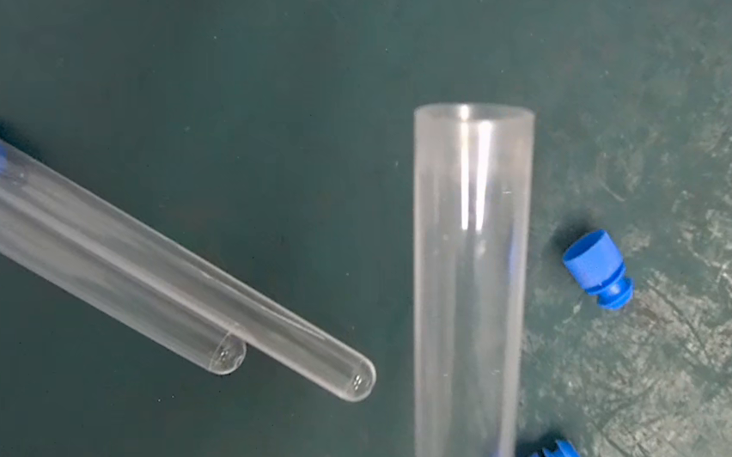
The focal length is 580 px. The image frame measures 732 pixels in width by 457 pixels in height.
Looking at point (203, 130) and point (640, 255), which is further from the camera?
point (203, 130)

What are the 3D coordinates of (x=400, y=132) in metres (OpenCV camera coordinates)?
(0.013, -0.029, 0.181)

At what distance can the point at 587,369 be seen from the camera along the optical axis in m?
0.174

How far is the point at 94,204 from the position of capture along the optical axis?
204mm

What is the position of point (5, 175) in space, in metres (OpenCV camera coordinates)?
(-0.114, -0.017, 0.210)

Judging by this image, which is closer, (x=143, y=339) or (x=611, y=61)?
(x=611, y=61)

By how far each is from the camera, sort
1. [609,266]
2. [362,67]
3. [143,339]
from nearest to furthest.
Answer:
1. [609,266]
2. [362,67]
3. [143,339]

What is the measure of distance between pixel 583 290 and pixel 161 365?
0.137 m

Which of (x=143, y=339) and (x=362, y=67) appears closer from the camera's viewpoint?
(x=362, y=67)

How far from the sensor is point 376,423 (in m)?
0.189

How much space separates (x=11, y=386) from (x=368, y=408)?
0.118 meters

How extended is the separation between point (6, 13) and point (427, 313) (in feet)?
0.621

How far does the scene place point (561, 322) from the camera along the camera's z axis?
0.174 metres

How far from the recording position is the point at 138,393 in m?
0.205

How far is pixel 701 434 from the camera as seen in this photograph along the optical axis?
0.167 meters

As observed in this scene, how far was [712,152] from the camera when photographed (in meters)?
0.161

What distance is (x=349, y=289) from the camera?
0.188m

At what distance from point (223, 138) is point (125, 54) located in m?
0.041

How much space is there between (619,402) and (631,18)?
0.112 m

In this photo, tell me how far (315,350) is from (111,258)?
72 mm

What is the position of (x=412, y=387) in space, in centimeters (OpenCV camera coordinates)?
(1.7, 4.7, 18.6)

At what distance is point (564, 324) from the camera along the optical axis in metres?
0.174

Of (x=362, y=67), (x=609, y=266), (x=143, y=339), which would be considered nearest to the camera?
(x=609, y=266)
